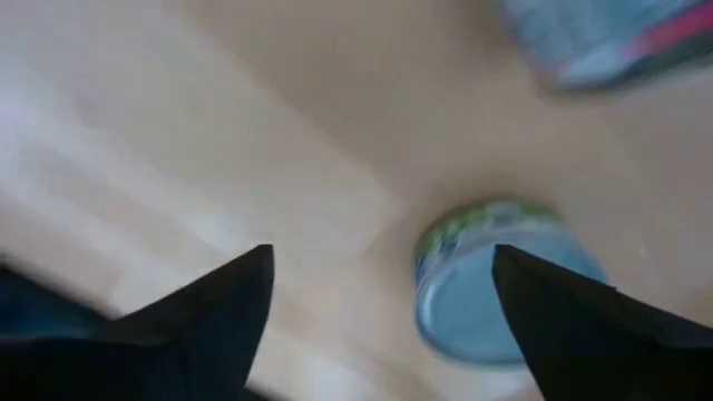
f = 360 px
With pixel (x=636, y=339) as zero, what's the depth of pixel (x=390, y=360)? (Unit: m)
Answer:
Looks like 0.180 m.
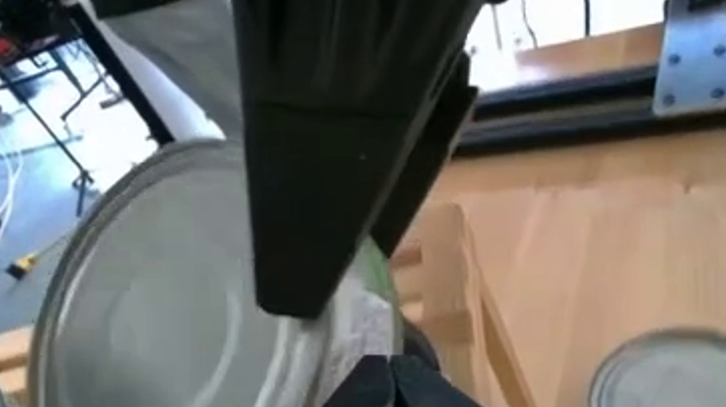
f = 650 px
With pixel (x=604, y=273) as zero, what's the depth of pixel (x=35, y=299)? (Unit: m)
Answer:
Looks like 2.118 m.
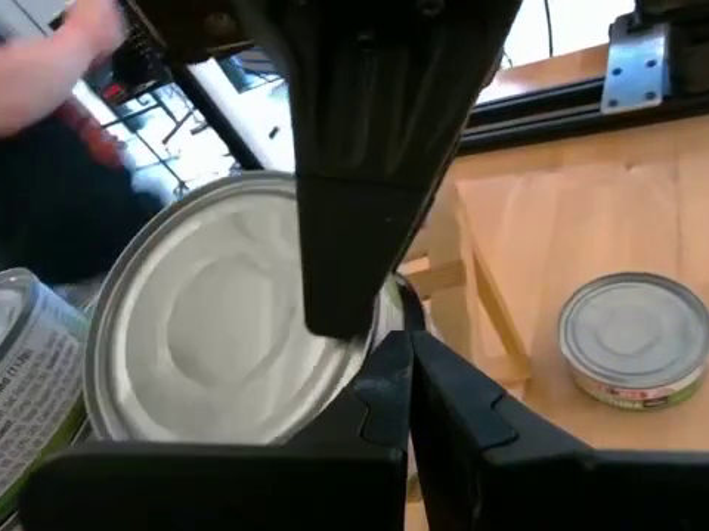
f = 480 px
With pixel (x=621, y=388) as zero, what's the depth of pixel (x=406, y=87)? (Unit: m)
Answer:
Looks like -0.182 m.
